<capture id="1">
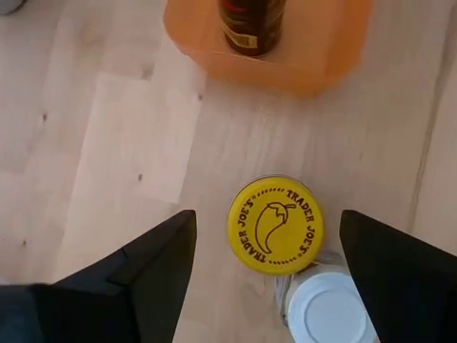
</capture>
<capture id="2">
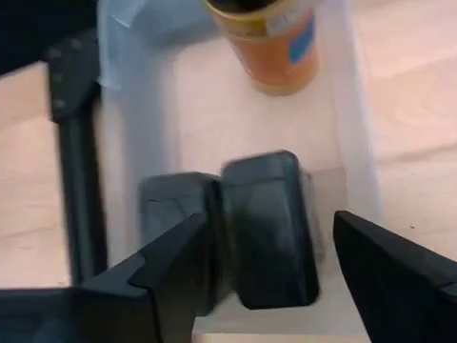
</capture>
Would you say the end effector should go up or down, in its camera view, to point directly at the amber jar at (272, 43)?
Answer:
Up
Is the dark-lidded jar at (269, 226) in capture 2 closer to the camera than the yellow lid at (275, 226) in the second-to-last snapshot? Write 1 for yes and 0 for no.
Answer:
1
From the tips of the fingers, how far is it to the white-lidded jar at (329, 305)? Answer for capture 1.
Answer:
6.6cm
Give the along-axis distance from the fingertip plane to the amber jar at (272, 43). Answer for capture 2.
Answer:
5.2cm
